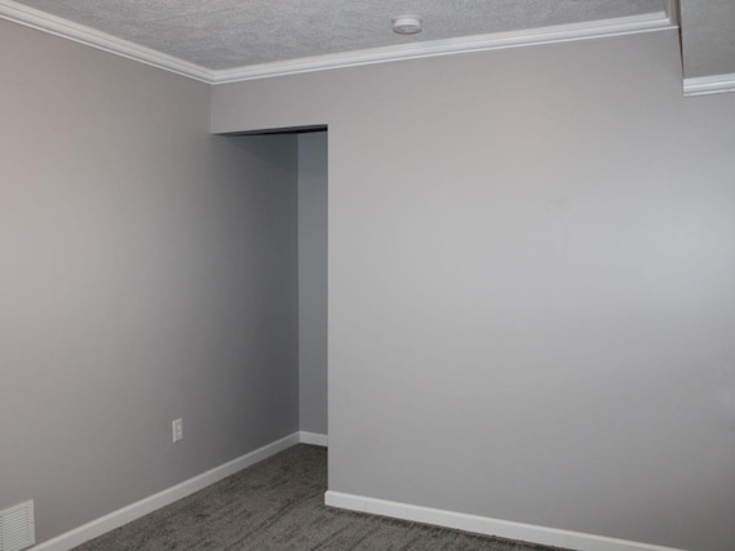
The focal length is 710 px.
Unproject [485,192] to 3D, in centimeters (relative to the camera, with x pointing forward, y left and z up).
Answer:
(338, -56, 39)

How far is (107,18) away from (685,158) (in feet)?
8.33

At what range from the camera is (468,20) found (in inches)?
120

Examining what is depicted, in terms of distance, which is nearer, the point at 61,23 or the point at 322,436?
the point at 61,23

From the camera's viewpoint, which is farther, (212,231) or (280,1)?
(212,231)

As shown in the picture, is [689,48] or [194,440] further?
[194,440]

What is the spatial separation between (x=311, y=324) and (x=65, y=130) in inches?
88.8

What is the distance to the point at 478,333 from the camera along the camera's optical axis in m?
3.42

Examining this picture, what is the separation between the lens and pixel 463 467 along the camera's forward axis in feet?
11.4

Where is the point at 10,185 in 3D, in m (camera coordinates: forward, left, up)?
(2.88, 1.47, 0.37)

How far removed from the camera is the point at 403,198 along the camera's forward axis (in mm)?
3554

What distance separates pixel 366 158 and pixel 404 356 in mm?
1035

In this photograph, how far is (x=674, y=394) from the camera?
306 centimetres

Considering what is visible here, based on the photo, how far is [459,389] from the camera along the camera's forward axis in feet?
11.4

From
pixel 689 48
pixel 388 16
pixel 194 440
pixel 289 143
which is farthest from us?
pixel 289 143

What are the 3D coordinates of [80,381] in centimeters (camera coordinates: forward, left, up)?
(324, 133, -49)

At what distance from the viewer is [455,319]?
3.47 meters

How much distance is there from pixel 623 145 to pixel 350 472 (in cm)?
211

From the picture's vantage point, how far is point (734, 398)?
9.75 ft

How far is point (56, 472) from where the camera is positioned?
3123 mm

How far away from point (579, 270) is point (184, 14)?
2.05 m

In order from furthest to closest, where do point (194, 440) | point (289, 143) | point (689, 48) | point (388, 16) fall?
1. point (289, 143)
2. point (194, 440)
3. point (388, 16)
4. point (689, 48)

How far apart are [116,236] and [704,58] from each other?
8.72 feet
